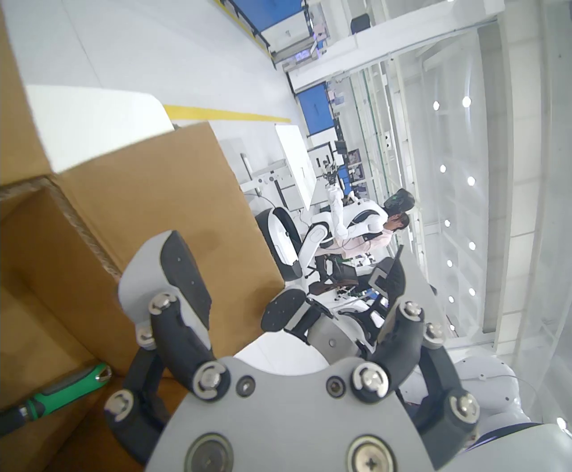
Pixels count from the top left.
### How far does the camera sit from the spot at (499, 129) (m)? No need to be exact.
About 4.9 m

### Tell me which of the spot at (450, 169) and the spot at (102, 113) sits nearer to the lens.
The spot at (102, 113)

### Which object lies further away from the lens, the spot at (439, 434) or the spot at (295, 81)?
The spot at (295, 81)

### What is the depth value of the spot at (516, 315) (m)? No need to be exact.
About 5.8 m

### Tell me how far into the scene the spot at (497, 165) sits, measured from the camera. Answer in m. No need to be exact.
About 5.3 m

